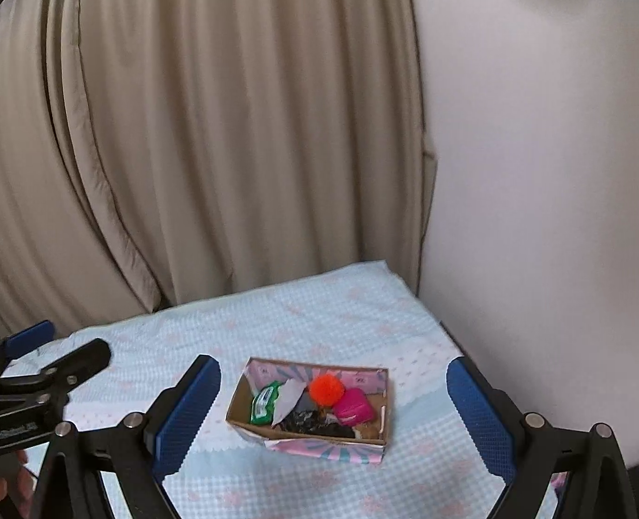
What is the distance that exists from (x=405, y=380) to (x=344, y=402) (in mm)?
182

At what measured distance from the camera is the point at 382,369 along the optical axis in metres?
0.54

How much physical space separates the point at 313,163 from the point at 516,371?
872mm

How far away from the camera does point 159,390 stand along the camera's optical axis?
2.112 ft

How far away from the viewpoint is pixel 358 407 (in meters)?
0.49

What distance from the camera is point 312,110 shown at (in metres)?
0.80

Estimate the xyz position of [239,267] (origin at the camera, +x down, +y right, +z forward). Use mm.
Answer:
(27, -290, 1014)

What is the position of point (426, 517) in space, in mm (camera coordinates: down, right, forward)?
(456, 187, 323)

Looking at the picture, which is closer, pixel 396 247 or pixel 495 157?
pixel 495 157

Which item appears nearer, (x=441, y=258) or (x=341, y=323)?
(x=341, y=323)

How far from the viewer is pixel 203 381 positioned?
9.4cm

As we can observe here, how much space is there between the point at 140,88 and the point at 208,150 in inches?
13.45

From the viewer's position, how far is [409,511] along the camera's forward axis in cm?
34.3

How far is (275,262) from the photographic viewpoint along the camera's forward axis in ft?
3.41

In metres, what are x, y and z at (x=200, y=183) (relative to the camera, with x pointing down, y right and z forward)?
(-0.255, -0.393, 0.865)

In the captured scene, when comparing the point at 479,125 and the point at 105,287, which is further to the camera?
the point at 105,287

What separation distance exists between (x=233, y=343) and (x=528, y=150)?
902 mm

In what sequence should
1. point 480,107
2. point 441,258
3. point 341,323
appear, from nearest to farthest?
point 480,107
point 341,323
point 441,258

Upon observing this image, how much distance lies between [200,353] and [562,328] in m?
0.94

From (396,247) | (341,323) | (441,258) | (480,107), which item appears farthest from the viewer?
(396,247)

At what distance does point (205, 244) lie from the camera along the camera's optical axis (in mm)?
938

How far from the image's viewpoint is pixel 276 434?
17.59 inches

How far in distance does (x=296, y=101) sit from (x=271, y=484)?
0.98 metres
